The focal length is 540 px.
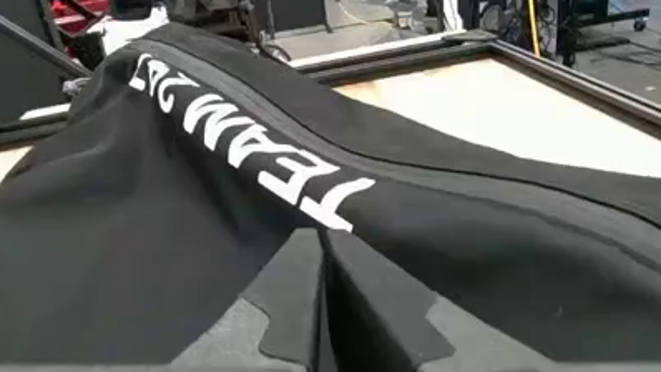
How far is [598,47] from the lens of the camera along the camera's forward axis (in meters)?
3.625

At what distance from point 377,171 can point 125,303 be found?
0.445 ft

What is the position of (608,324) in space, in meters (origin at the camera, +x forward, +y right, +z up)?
(0.158, 0.074, -0.037)

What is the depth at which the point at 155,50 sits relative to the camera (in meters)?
0.354

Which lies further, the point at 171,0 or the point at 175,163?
the point at 171,0

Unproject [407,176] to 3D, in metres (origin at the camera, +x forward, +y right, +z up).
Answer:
(0.222, 0.030, 0.004)

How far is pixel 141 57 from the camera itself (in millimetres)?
353

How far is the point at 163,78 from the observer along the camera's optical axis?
0.322 meters

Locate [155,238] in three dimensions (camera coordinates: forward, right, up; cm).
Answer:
(27.6, -9.2, -2.7)

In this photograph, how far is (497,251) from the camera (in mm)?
178

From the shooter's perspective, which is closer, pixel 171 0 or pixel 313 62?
pixel 171 0

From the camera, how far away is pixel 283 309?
0.072 m

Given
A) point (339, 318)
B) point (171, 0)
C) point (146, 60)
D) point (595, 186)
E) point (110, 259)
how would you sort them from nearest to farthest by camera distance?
1. point (339, 318)
2. point (595, 186)
3. point (110, 259)
4. point (146, 60)
5. point (171, 0)

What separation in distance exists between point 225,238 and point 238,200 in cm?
1.9

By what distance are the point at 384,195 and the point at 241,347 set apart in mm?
154

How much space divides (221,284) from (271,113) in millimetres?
93

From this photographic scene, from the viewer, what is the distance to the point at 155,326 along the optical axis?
239mm

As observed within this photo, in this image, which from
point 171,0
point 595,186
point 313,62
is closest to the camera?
point 595,186

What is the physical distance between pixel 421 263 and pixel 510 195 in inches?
1.54

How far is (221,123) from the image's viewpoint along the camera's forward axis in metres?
0.273

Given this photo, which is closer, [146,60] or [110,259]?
[110,259]

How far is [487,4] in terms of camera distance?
256.8 cm
